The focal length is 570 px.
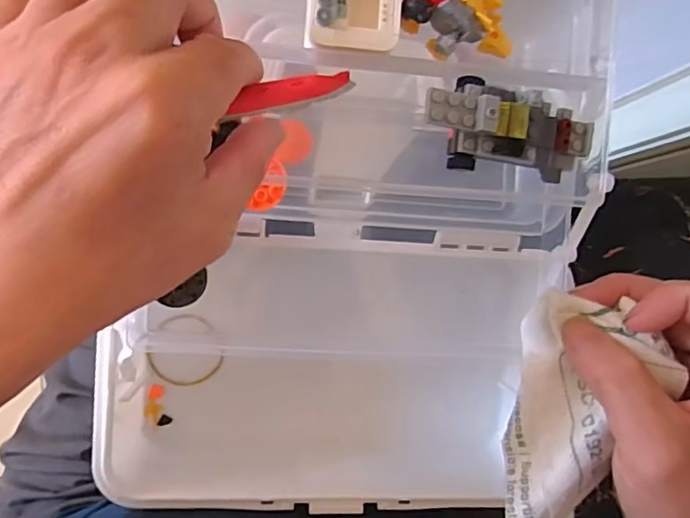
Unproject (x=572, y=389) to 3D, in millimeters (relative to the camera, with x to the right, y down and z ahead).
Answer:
(115, 66, 286)

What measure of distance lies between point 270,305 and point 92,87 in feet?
0.78

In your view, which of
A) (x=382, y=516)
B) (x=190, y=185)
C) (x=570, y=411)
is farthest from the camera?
(x=382, y=516)

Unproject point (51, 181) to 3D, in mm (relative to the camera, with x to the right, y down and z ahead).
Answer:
(-87, -23, 168)

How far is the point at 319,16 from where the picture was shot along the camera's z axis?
9.85 inches

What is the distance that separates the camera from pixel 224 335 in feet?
1.27

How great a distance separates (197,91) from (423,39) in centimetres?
14.5

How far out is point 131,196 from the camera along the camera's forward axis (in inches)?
6.82

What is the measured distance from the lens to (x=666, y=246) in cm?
93.3

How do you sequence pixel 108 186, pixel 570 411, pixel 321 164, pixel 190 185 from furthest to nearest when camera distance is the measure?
pixel 321 164, pixel 570 411, pixel 190 185, pixel 108 186

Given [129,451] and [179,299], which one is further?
[129,451]

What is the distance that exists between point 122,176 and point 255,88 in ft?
0.34

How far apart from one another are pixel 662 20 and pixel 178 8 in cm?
65.1

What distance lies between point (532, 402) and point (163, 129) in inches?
8.98

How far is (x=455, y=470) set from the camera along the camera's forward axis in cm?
37.3

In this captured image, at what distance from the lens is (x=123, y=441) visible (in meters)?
0.37

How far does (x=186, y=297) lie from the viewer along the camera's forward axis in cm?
30.4

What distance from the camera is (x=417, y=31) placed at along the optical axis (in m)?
0.28

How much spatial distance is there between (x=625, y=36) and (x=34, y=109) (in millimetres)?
728

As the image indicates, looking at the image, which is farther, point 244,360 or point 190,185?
point 244,360

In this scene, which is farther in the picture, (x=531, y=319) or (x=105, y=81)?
(x=531, y=319)

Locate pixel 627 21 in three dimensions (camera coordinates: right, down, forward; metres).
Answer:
(0.349, -0.294, 0.700)

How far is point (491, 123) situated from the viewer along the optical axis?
0.25 m
